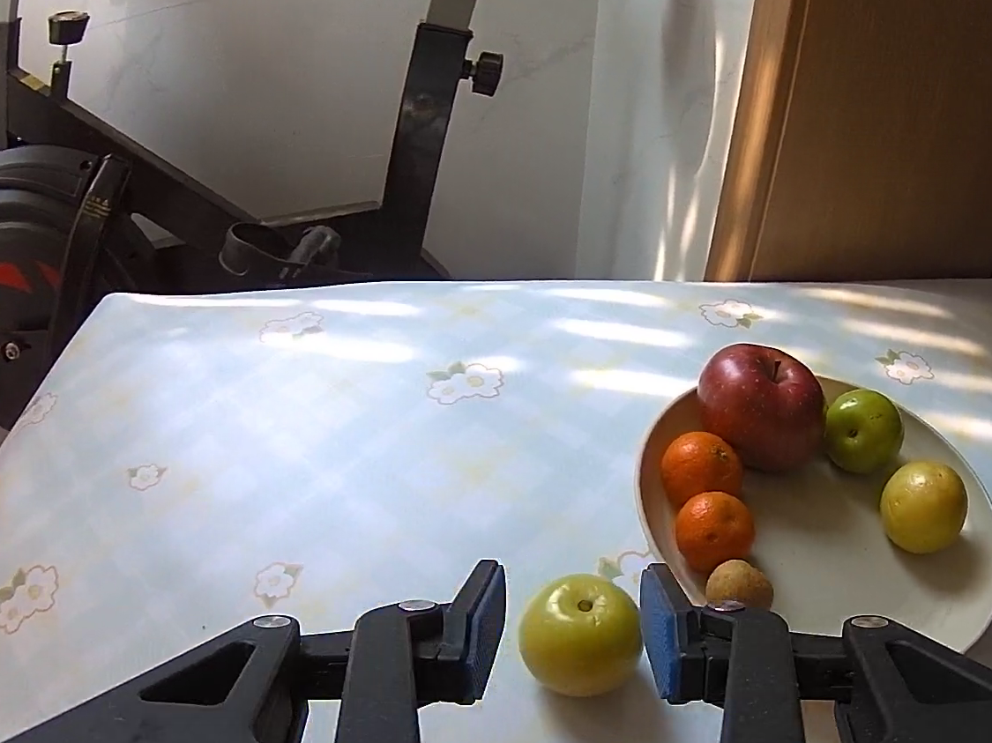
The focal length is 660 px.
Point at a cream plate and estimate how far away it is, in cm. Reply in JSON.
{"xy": [824, 546], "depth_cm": 30.5}
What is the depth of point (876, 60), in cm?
41.6
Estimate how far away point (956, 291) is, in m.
0.536
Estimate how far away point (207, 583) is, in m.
0.265
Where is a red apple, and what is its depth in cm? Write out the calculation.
Location: (759, 399)
Endpoints: (711, 359), (815, 449)
Span in pixels = sqrt((815 - 711)^2 + (449 - 359)^2) = 138 px
Real span ≈ 6.9 cm
Depth = focal length * real span / span in pixels = 660 * 6.9 / 138 = 33.0 cm
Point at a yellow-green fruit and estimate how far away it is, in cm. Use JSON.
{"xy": [578, 634], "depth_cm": 22.5}
